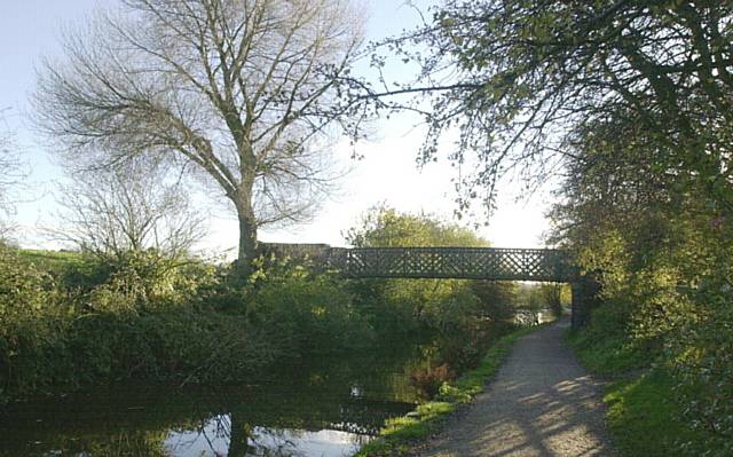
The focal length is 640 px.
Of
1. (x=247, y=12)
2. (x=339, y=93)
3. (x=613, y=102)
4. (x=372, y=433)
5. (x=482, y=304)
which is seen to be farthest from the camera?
(x=482, y=304)

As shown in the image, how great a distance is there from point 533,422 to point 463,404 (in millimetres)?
1806

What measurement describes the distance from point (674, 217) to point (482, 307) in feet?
111

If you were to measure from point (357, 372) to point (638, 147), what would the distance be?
13.3 metres

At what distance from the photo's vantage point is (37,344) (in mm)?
12023

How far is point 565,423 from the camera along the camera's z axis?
30.2 feet

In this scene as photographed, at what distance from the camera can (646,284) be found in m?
13.3

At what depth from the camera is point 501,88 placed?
473cm

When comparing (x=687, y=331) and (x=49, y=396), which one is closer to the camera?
(x=687, y=331)

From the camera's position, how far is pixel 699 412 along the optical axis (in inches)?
203

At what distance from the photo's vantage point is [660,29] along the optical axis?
572 centimetres

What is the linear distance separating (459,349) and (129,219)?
35.2 ft

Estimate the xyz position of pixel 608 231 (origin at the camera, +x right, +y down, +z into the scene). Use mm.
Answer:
(4685, 66, 12414)

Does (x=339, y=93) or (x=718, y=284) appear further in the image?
(x=339, y=93)

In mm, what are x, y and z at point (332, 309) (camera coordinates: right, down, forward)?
(-1143, 2752, 21719)

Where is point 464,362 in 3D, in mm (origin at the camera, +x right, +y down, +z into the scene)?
(2801, 3833, 18359)

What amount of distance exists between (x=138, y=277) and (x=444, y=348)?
10.5 metres

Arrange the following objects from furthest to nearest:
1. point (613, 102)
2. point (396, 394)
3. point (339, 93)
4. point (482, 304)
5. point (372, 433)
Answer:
1. point (482, 304)
2. point (396, 394)
3. point (372, 433)
4. point (613, 102)
5. point (339, 93)

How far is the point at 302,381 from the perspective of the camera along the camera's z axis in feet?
53.5

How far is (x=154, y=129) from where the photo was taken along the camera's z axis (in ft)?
70.5

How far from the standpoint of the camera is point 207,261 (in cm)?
1798

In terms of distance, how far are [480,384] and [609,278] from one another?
505cm
